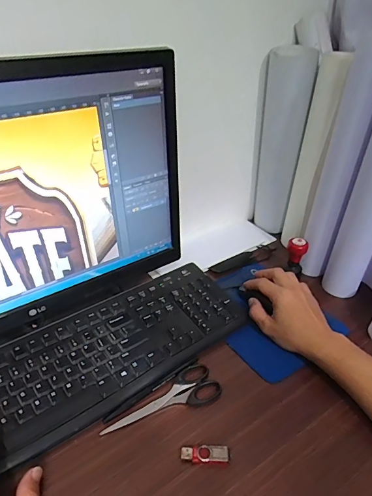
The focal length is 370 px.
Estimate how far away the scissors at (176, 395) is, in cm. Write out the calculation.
Edges: (99, 434), (220, 386)
True size across the line of sight ≈ 16.0 cm
Size in pixels = √((220 − 99)² + (434 − 386)²) = 130 px
Depth = focal length × true size ÷ size in pixels = 370 × 16.0 ÷ 130 = 45.5 cm
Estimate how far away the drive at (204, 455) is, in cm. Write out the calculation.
Edges: (180, 454), (229, 454)
True size across the line of sight ≈ 5.4 cm
Size in pixels = 229 − 180 = 49 px
Depth = focal length × true size ÷ size in pixels = 370 × 5.4 ÷ 49 = 40.8 cm
